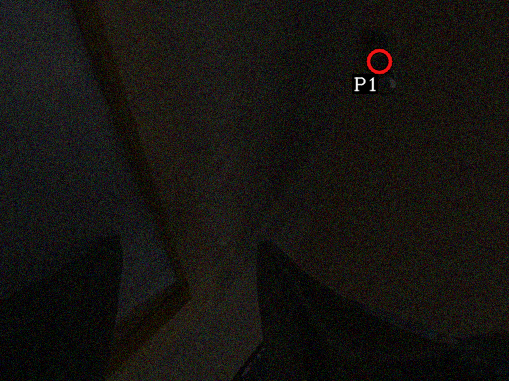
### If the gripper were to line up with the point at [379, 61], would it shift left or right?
Right

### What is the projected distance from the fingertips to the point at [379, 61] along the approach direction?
122 mm

